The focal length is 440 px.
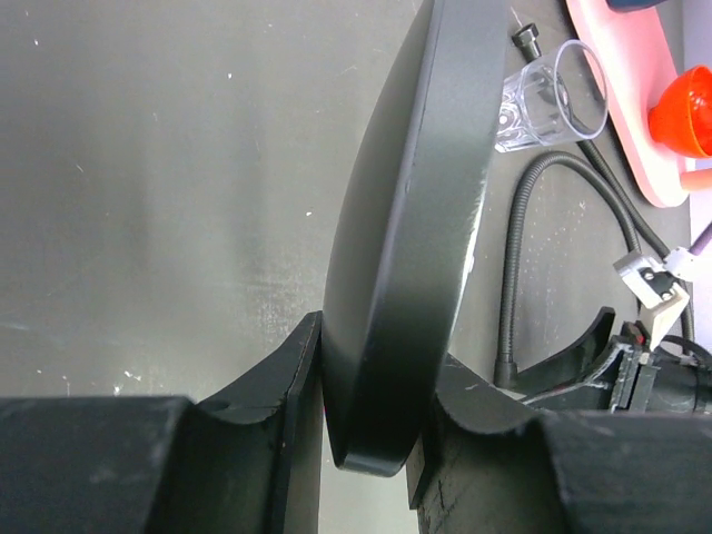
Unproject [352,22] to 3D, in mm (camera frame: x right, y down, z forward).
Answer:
(-8, -196, 345)

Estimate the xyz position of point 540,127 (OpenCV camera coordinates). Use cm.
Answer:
(15.8, -12.4, 38.3)

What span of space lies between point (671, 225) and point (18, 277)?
2.600 feet

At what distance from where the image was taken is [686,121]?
51.1cm

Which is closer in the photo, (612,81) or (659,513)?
(659,513)

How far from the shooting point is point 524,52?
46.0 cm

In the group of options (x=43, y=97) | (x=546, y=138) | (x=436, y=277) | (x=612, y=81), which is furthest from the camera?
(x=612, y=81)

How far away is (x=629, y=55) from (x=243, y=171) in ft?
1.734

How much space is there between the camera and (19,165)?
227 mm

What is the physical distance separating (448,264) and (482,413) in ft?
0.084

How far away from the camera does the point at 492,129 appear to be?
2.96 inches

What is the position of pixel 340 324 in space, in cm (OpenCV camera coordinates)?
(-0.5, 1.3, 9.8)

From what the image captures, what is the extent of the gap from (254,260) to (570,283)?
38.3 centimetres

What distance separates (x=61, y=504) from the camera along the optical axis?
0.032 metres

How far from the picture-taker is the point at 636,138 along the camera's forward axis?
0.552m

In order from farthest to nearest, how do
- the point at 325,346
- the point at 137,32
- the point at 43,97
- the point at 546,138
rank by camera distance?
the point at 546,138
the point at 137,32
the point at 43,97
the point at 325,346

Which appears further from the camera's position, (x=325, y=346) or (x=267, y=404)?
(x=325, y=346)

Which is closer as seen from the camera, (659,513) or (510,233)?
(659,513)

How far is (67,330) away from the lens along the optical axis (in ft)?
0.779

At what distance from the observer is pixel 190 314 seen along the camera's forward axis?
0.898 feet

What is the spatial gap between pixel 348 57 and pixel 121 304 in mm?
246

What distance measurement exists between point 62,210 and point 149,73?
97mm

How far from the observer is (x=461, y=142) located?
0.244 feet
